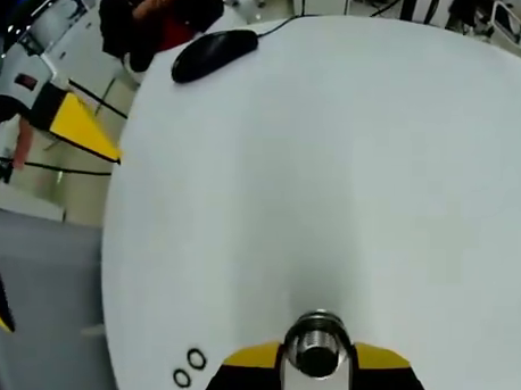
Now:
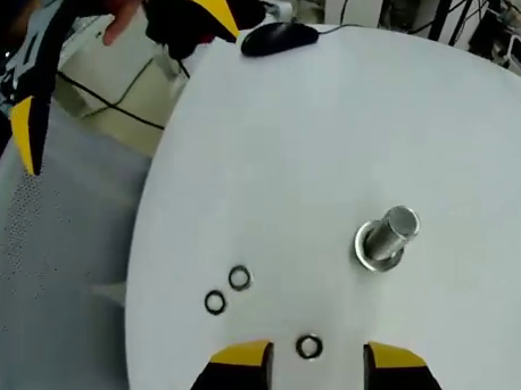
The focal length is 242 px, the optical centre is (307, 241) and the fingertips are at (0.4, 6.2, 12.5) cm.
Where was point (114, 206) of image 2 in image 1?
[78, 268]
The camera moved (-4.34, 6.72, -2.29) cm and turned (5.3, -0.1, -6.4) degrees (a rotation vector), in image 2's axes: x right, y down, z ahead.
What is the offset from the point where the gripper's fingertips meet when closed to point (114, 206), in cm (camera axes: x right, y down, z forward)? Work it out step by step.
Match in image 1: (78, 268)
Lens distortion: too large to triangulate
Depth ≈ 17.8 cm
Right of the camera ≈ -18.8 cm
Down from the camera ≈ -3.4 cm
From the fingertips = (right, down, depth) - fingertips = (-18.8, -3.4, 17.8) - (0.4, 6.2, 12.5) = (-19.2, -9.6, 5.3) cm
Between the fingers? no
